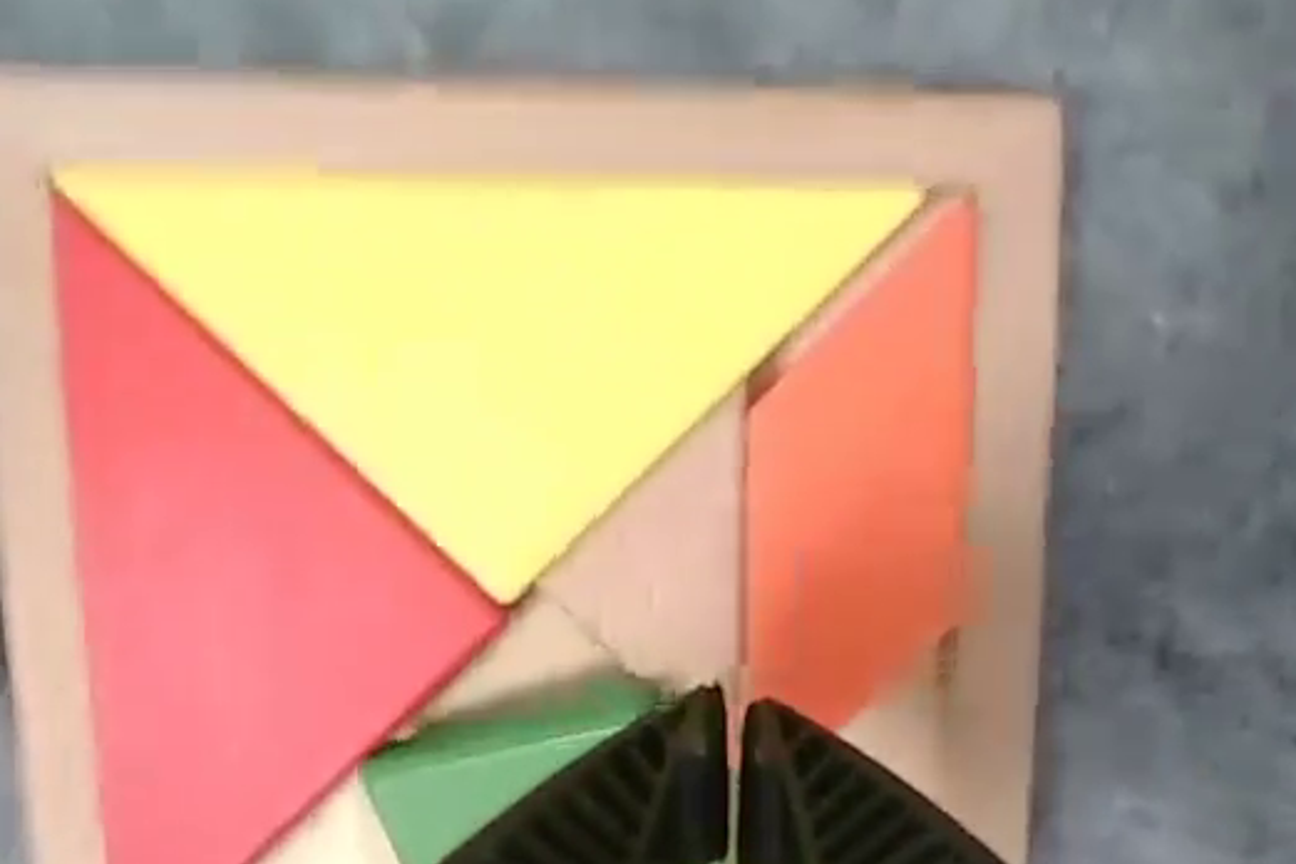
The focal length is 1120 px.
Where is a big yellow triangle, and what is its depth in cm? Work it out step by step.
Location: (500, 346)
Edge pixels: (476, 579), (486, 176)
Size in the image = √((486 − 476)² + (579 − 176)²) = 403 px
Physical size ≈ 4.7 cm
Depth = focal length × physical size ÷ size in the image = 1120 × 4.7 ÷ 403 = 13.1 cm
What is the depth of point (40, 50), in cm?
13.1
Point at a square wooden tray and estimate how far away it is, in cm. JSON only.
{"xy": [957, 731], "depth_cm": 14.0}
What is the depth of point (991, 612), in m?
0.137
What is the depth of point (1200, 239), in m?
0.136
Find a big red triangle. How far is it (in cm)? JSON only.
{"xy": [274, 619], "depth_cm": 13.5}
